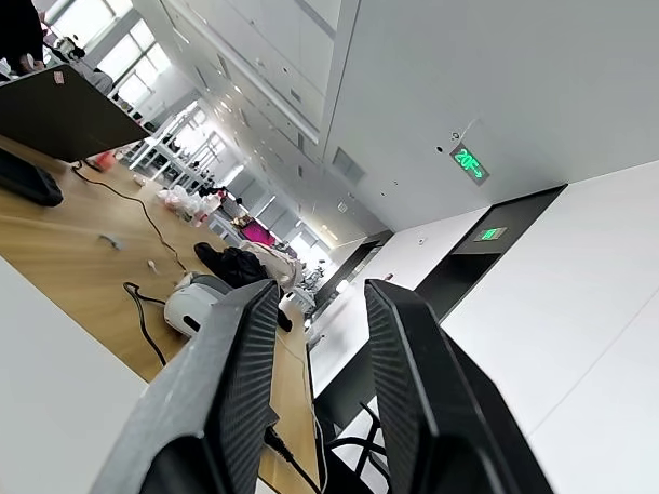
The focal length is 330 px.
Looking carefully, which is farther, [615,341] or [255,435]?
[615,341]

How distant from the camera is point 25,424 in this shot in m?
0.24

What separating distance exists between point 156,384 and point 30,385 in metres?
0.33

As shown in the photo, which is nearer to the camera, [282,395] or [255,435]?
[255,435]

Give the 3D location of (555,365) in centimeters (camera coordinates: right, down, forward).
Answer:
(95.6, 50.3, 136.6)

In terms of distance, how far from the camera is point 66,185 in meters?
0.76

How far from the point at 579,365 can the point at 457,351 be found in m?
1.62

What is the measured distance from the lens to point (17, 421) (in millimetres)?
240

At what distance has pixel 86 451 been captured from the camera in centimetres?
26.2

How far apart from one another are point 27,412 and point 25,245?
297mm

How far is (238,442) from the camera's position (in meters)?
0.06

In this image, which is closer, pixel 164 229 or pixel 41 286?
pixel 41 286

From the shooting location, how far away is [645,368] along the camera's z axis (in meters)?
1.09

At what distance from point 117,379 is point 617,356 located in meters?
1.57

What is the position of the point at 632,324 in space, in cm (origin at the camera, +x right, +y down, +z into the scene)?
(116.9, 30.0, 125.1)

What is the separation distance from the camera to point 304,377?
2.935 feet

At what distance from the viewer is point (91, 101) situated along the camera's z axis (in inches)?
27.64

